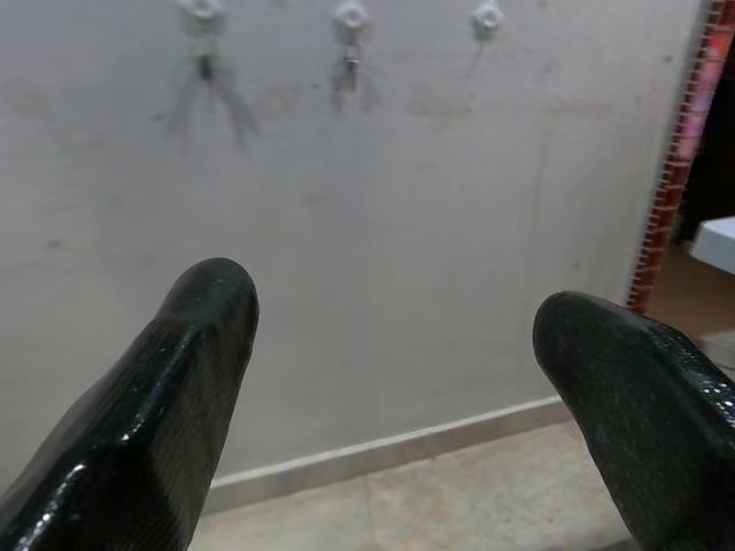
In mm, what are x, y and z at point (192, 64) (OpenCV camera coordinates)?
(-254, -294, 664)

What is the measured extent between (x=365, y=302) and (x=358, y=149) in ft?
0.94

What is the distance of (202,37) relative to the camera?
2.147 feet

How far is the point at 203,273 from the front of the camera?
0.307ft

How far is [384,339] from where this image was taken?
37.17 inches

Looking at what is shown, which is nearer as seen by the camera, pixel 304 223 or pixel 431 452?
pixel 304 223

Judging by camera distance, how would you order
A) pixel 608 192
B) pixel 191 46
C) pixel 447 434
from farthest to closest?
pixel 447 434, pixel 608 192, pixel 191 46

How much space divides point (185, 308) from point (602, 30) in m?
0.98

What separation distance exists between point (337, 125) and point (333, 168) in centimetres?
7.0

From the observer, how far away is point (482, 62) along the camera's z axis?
0.80 metres

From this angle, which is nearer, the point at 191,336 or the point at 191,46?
the point at 191,336

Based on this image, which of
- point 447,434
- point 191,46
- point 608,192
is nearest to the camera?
point 191,46

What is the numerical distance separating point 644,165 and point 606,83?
8.25 inches

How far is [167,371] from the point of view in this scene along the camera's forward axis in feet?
0.21

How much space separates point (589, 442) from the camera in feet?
0.28

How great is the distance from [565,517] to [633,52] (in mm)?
938

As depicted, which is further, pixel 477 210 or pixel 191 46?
pixel 477 210

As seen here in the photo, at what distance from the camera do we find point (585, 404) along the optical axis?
0.09 metres

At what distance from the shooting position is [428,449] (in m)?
1.10

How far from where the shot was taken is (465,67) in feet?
2.61

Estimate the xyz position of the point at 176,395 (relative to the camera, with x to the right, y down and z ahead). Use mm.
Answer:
(-26, 17, 62)

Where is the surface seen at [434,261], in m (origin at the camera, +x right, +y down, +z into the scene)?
(0.125, -0.018, 0.909)

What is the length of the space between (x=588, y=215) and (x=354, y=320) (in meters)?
0.54
